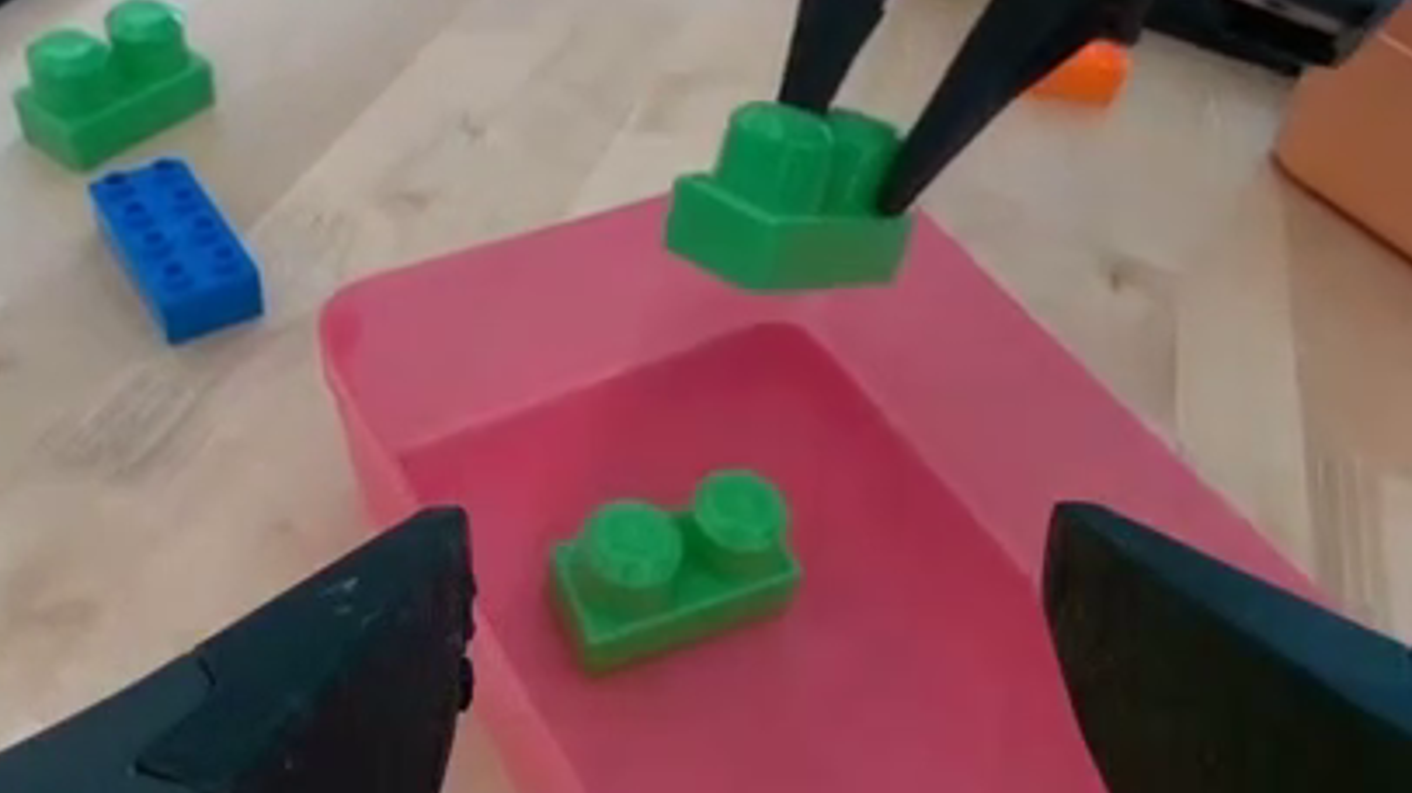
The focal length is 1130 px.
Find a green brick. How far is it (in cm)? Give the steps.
Pixel: (784, 227)
Edge pixels: (672, 198), (874, 198)
Size in pixels = 874 - 672 = 202 px
True size ≈ 4.9 cm
Distance = focal length * true size / size in pixels = 1130 * 4.9 / 202 = 27.4 cm
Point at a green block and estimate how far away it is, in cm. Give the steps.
Pixel: (119, 85)
Edge pixels: (23, 125), (183, 40)
Size in pixels = sqrt((183 - 23)^2 + (125 - 40)^2) = 181 px
True size ≈ 6.2 cm
Distance = focal length * true size / size in pixels = 1130 * 6.2 / 181 = 38.7 cm
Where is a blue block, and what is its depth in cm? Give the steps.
Pixel: (189, 262)
Edge pixels: (128, 277), (224, 219)
Size in pixels = sqrt((224 - 128)^2 + (277 - 219)^2) = 112 px
True size ≈ 3.4 cm
Distance = focal length * true size / size in pixels = 1130 * 3.4 / 112 = 34.3 cm
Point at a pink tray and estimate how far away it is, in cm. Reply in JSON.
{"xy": [815, 787], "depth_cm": 28.6}
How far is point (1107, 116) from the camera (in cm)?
53.4
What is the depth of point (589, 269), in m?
0.334
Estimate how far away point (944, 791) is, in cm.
29.1
